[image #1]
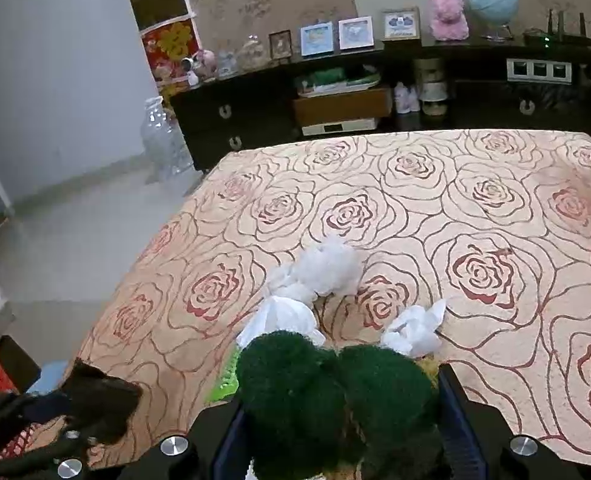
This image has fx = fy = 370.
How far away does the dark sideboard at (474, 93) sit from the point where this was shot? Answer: 107.1cm
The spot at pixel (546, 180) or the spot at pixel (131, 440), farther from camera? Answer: the spot at pixel (546, 180)
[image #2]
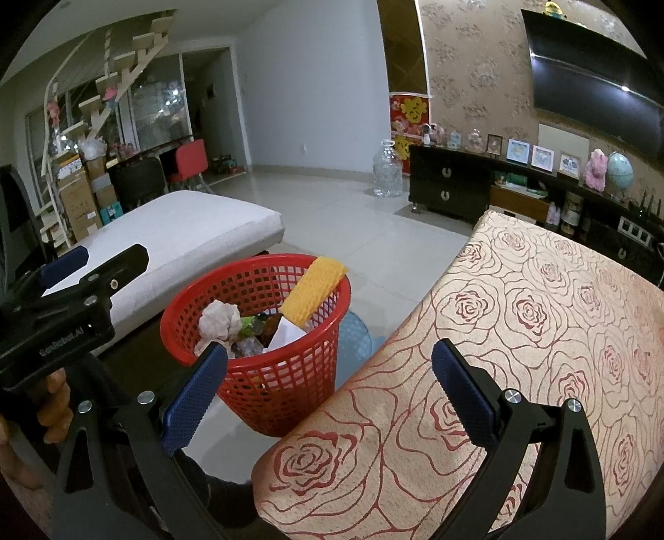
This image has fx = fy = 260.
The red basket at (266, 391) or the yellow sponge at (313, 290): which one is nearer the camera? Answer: the red basket
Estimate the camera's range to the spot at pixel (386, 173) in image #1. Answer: 47.4cm
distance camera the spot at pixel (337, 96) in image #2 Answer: 194.3cm
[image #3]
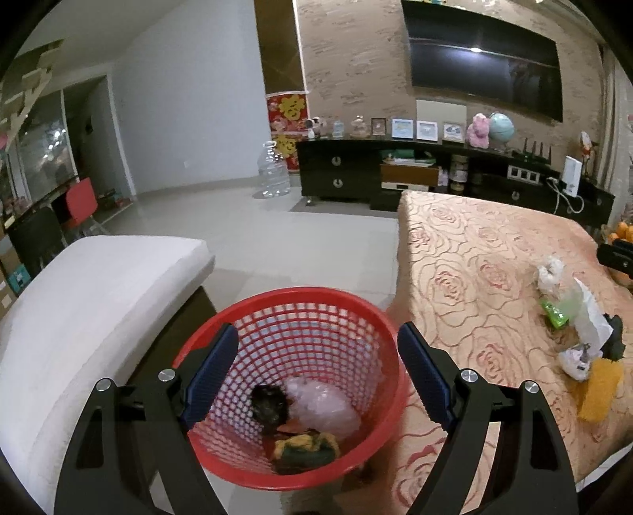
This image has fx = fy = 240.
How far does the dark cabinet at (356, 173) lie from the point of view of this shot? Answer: 137.8cm
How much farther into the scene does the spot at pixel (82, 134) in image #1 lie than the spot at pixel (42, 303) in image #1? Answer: 92.8cm
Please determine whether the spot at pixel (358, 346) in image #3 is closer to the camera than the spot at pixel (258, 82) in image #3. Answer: yep
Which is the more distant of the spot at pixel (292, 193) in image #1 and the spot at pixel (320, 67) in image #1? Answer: the spot at pixel (320, 67) in image #1
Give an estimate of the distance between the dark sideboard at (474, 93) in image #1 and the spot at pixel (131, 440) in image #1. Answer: 126.6cm
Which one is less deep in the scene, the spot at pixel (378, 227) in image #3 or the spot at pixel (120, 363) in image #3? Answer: the spot at pixel (120, 363) in image #3
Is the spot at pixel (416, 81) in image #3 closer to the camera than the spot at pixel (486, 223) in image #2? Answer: nope
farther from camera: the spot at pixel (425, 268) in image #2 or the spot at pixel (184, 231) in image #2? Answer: the spot at pixel (425, 268) in image #2
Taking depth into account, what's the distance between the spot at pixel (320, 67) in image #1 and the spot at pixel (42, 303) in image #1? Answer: 146.4cm
